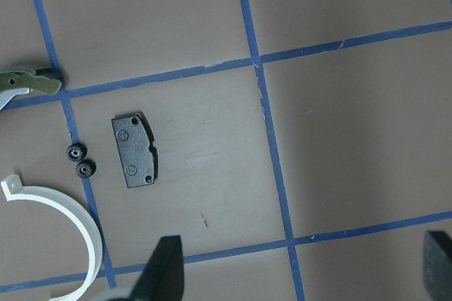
[request] Along the gripper's pointing direction, how far is the fingertip plane from the small black bearing gear near (76, 152)?
[reply] The along-axis distance from the fingertips to the small black bearing gear near (76, 152) works out to 32.4 centimeters.
[request] Which way is the small black bearing gear near (76, 152), left or right of the gripper jaws?
[reply] The small black bearing gear near (76, 152) is positioned to the gripper's left.
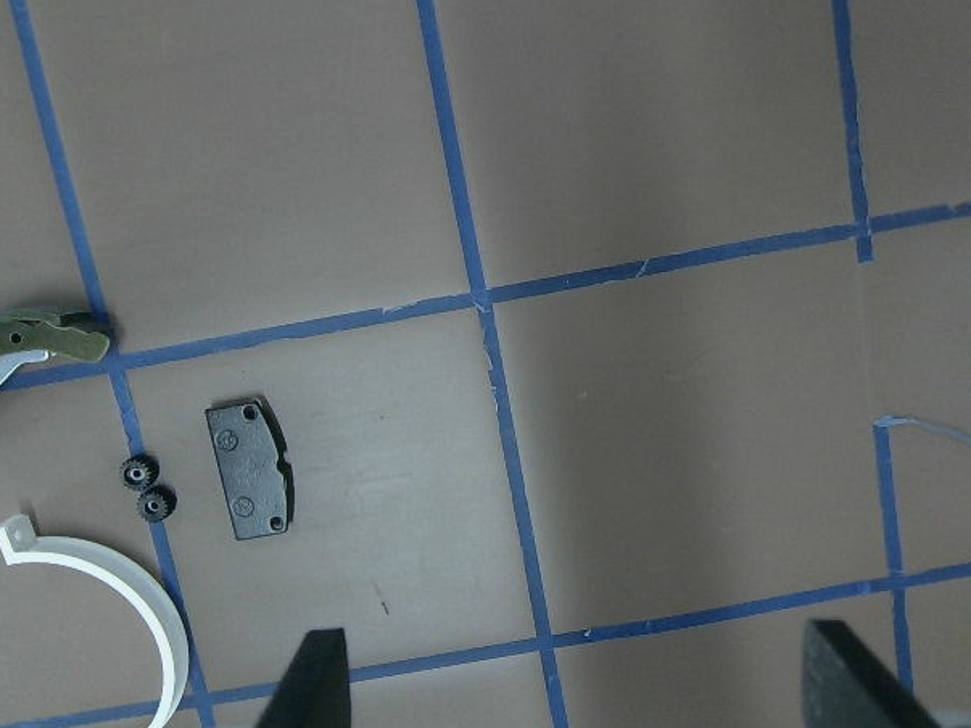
[request] Along the gripper's pointing direction, how far is the fingertip plane from the small black bearing gear near (155, 503)?
[reply] The along-axis distance from the fingertips to the small black bearing gear near (155, 503) works out to 31.8 centimeters.
[request] Which way is the small black bearing gear near (155, 503), left or right of the gripper jaws?
[reply] The small black bearing gear near (155, 503) is positioned to the gripper's left.
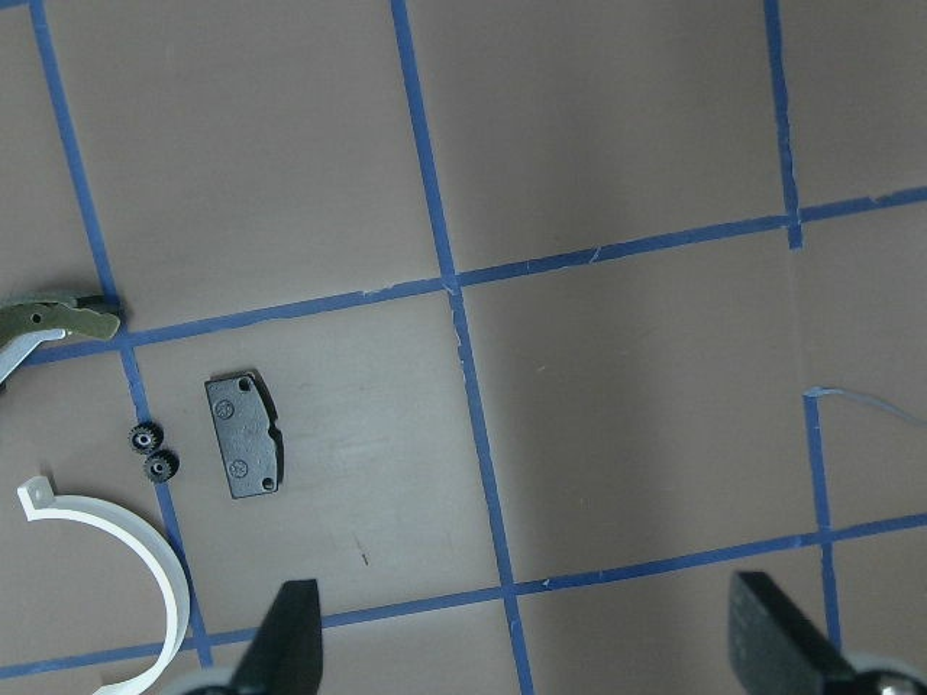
[request] Along the gripper's pointing direction, how far is the fingertip plane from the small black bearing gear near (162, 464)?
[reply] The along-axis distance from the fingertips to the small black bearing gear near (162, 464) works out to 32.2 centimeters.
[request] Which way is the small black bearing gear near (162, 464), left or right of the gripper jaws?
[reply] The small black bearing gear near (162, 464) is positioned to the gripper's left.
